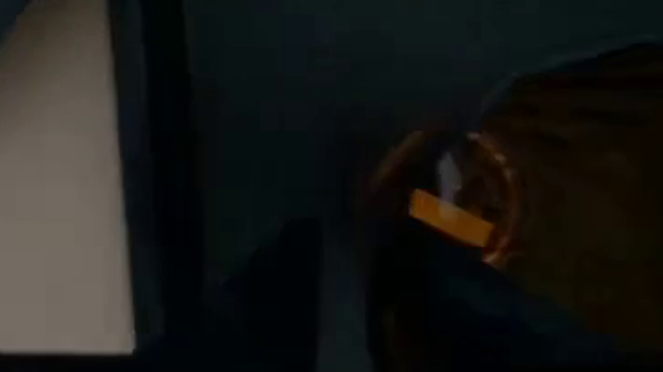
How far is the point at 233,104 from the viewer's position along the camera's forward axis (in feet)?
0.65

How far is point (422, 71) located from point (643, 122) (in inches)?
3.20

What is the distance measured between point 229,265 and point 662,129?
0.523 ft

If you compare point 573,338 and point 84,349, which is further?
point 84,349

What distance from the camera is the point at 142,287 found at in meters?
0.19

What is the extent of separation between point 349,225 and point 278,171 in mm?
30

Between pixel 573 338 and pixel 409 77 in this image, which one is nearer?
pixel 573 338

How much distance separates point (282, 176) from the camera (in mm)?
201

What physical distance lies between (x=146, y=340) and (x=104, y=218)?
4.3 centimetres

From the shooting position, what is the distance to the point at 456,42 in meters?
0.20

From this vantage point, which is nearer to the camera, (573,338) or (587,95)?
(573,338)

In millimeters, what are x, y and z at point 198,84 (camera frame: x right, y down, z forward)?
(-45, -34, 195)

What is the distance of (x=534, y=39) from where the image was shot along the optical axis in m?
0.20

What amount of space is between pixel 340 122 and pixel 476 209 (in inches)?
2.18

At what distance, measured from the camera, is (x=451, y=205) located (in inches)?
7.98

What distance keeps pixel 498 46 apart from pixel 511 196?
0.05 metres

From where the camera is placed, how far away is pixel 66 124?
0.627 ft

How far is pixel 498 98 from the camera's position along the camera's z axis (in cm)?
20.5

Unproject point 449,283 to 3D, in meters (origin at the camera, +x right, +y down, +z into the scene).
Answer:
(0.016, 0.013, 0.080)

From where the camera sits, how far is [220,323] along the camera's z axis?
6.6 cm

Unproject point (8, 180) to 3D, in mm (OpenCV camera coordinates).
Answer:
(-108, -2, 192)
